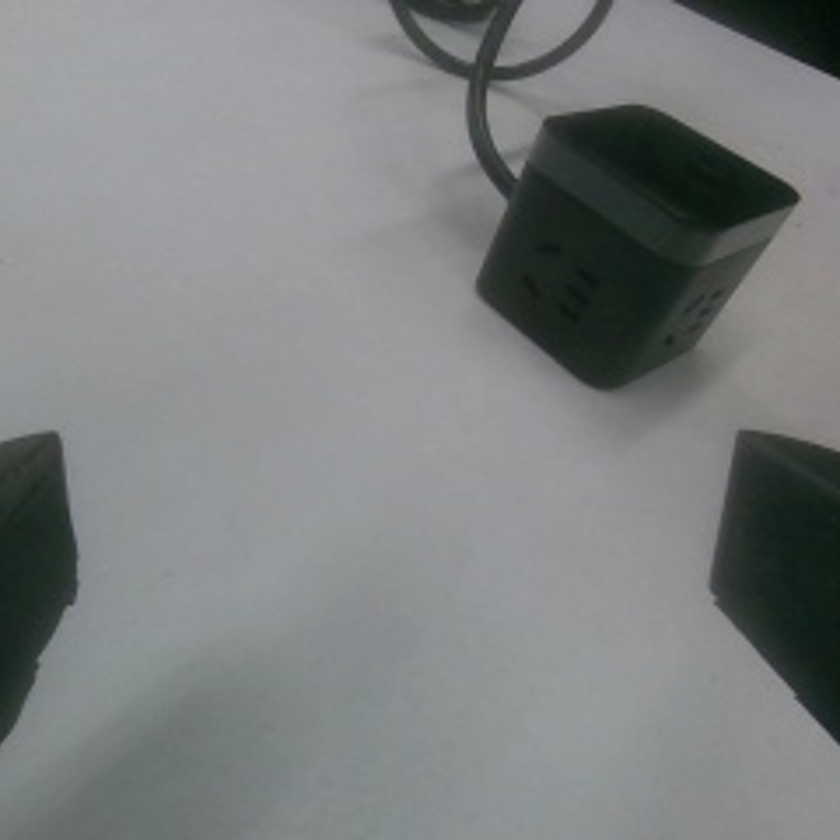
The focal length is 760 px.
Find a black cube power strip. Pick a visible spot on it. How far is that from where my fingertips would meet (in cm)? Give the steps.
Where the fingertips would meet: pixel (383, 470), depth ~ 11.4 cm
Black cube power strip: pixel (645, 218), depth ~ 19.3 cm
Ahead = object depth - fingertip depth = 19.3 - 11.4 = 7.9 cm
Right of the fingertips ~ 7.4 cm
Down from the fingertips ~ -5.9 cm
Total distance = sqrt(ahead**2 + right**2 + down**2) = sqrt(7.9**2 + 7.4**2 + (-5.9)**2) = 12.3 cm
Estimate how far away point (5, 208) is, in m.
0.227
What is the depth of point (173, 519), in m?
0.163
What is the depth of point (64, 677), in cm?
13.5
